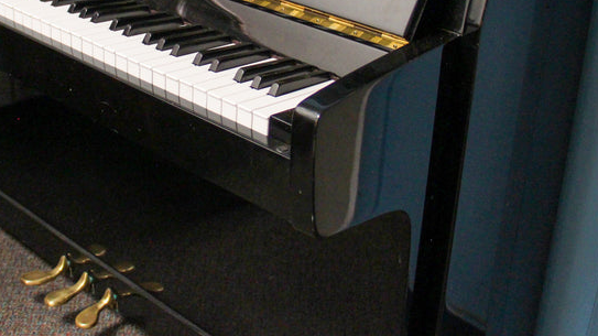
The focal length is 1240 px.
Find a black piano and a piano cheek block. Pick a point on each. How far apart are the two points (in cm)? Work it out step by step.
Black piano: pixel (235, 9), depth ≈ 191.2 cm
Piano cheek block: pixel (374, 142), depth ≈ 162.1 cm
Offset in the image plane ≈ 25.5 cm
Depth offset = 191.2 - 162.1 = 29.1 cm
Total distance = sqrt(offset in the image plane^2 + depth offset^2) = sqrt(25.5^2 + 29.1^2) = 38.7 cm
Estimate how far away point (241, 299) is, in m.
2.248
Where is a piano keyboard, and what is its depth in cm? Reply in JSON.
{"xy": [90, 25], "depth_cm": 195.3}
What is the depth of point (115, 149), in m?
2.428
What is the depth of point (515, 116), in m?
2.128
